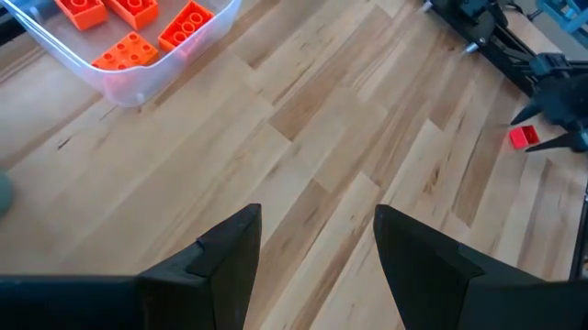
- lateral/vertical alignment correction for the orange two-by-four studded brick at <195, 15>
(in centimeters) Just the number. Use signs: + is right and up.
= -12, +10
- Please tell me the depth of the orange block at <133, 53> as seen from the camera. (in centimeters) Just the number.
= 30
- How far in front of the end effector tip, along its axis, is the orange two-by-four studded brick at <195, 15>, in centimeters? Just the number.
= 27
